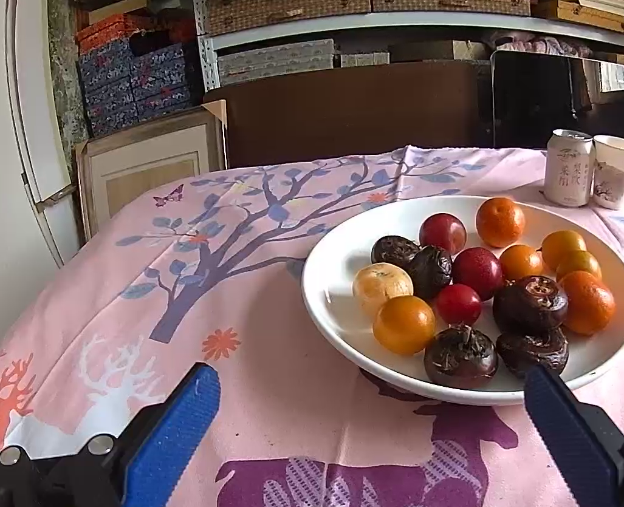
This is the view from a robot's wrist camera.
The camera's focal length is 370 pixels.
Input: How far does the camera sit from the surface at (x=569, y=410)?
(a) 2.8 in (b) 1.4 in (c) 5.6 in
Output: (a)
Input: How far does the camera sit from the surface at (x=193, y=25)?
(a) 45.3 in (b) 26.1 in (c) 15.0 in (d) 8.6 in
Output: (a)
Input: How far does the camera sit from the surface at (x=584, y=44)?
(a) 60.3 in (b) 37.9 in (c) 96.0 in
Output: (b)
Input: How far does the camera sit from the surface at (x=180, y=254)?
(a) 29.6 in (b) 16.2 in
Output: (b)
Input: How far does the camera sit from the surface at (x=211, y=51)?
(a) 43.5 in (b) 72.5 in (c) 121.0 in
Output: (a)
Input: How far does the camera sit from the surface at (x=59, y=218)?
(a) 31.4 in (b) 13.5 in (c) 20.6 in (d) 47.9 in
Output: (d)
